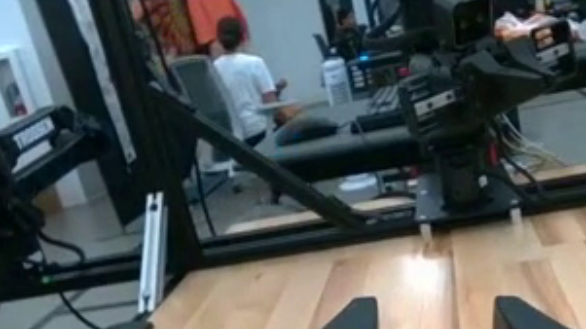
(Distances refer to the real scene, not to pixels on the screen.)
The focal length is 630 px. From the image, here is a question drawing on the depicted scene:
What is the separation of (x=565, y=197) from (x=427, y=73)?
0.855ft

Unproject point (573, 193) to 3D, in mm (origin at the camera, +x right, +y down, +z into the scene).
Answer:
(328, 33, 702)

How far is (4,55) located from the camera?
15.415ft

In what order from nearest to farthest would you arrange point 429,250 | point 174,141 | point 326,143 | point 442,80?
point 442,80, point 429,250, point 174,141, point 326,143

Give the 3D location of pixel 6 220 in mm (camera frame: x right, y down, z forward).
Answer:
(-316, 65, 756)

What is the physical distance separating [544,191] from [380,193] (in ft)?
0.774

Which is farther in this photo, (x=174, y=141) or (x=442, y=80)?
(x=174, y=141)

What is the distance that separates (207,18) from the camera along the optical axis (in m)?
4.643

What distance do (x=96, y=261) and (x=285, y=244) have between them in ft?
0.758

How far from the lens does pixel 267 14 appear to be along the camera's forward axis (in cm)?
486.9

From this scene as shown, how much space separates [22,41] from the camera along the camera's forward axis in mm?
4680

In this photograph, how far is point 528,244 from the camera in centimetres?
63.0

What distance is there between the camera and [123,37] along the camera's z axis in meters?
0.754

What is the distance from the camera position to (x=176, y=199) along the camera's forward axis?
79.3 cm

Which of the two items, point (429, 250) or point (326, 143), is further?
point (326, 143)

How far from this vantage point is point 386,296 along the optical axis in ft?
1.944

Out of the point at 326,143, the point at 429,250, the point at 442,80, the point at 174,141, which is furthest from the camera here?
the point at 326,143

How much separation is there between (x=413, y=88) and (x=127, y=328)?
1.229ft

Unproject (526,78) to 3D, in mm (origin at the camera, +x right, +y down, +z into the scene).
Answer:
(197, -73, 518)

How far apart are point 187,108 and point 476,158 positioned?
34.3 cm

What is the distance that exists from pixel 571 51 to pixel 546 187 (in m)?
0.212

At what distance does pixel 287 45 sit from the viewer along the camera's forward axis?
492.4cm
